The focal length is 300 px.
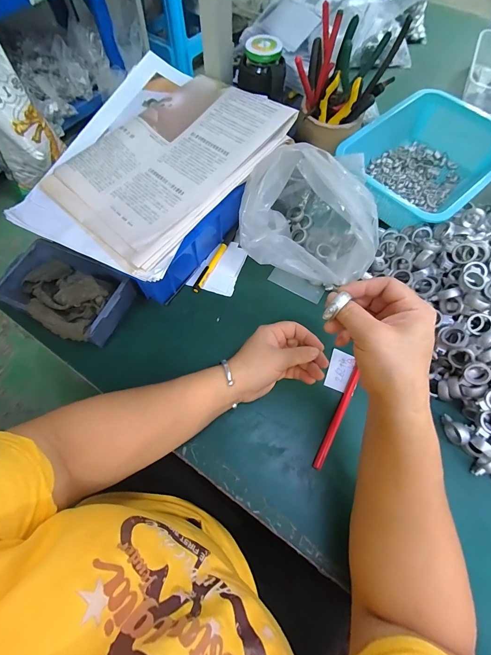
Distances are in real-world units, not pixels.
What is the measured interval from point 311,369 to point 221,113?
0.351 m

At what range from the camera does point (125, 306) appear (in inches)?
15.59

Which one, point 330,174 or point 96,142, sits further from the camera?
point 96,142

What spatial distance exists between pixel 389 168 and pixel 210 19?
0.346 m

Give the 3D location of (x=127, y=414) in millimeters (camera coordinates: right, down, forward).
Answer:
(-116, 85, 292)

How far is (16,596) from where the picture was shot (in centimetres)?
15.1

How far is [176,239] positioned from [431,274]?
0.330 m

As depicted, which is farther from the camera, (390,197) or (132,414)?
(390,197)

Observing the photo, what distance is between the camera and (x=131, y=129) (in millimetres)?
394

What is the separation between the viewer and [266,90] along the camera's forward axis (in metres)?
0.402

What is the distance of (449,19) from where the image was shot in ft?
2.354

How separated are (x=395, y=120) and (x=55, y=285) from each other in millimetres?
593

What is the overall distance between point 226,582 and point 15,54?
2019 millimetres

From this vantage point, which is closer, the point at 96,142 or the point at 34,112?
the point at 96,142

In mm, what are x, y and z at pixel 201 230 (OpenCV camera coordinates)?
(-56, -124, 378)

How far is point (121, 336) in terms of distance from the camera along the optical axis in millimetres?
406

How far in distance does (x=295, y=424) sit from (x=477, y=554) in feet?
0.742

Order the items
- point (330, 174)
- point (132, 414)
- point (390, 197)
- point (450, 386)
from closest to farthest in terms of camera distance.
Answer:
point (132, 414) < point (330, 174) < point (450, 386) < point (390, 197)

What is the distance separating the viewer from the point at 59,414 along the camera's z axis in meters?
0.285

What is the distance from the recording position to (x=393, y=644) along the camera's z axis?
0.215 metres

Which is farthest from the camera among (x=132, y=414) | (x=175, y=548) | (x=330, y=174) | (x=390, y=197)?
(x=390, y=197)

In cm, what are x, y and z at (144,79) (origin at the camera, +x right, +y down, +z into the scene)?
(-14.7, -35.9, 42.4)

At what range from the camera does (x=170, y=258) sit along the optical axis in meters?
0.336
